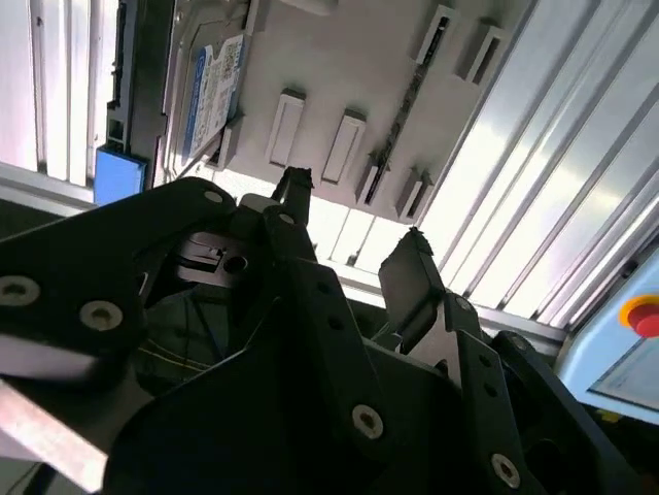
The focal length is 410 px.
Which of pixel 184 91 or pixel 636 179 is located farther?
pixel 636 179

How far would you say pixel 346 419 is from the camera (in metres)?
0.061

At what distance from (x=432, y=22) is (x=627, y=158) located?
0.657 feet

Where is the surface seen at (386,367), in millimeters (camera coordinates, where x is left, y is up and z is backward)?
(-12, -25, -85)

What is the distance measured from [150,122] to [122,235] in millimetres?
103

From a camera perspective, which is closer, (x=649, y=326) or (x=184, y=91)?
(x=184, y=91)

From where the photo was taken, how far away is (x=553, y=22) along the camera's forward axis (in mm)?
276

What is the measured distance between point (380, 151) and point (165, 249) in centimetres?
25.3

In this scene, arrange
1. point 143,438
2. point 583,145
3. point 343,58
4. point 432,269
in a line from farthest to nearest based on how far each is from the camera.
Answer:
point 583,145 → point 343,58 → point 432,269 → point 143,438

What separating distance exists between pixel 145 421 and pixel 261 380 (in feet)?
0.066

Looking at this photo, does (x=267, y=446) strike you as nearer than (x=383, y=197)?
Yes

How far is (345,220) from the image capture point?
0.360m

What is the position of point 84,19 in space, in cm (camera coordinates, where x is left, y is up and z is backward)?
(16.9, 15.8, -28.2)

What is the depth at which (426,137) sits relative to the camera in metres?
0.311

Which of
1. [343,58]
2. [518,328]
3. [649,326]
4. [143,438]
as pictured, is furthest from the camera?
[518,328]

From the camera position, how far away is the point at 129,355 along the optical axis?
61 millimetres

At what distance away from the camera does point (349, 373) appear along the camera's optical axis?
69 millimetres

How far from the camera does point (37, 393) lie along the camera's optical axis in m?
0.057

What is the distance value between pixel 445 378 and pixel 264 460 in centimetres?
4.7

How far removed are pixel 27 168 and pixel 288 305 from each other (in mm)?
361

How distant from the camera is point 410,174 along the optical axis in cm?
32.5

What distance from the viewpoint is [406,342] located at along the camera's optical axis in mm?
125

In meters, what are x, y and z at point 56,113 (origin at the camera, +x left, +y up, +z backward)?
(0.213, 0.103, -0.317)
